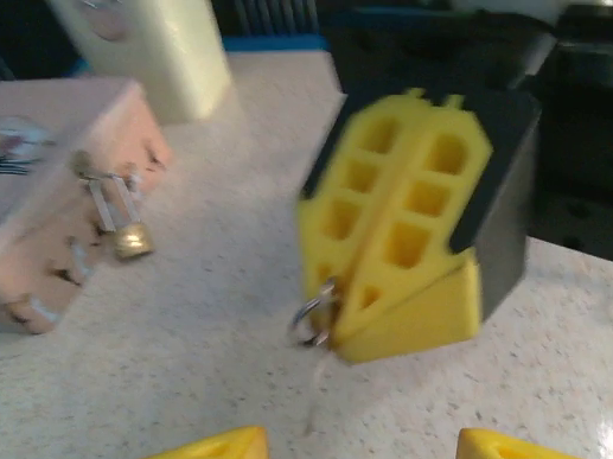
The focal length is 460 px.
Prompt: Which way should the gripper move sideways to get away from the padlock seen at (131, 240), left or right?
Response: Right.

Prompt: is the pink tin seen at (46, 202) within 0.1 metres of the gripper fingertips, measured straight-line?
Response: Nope.

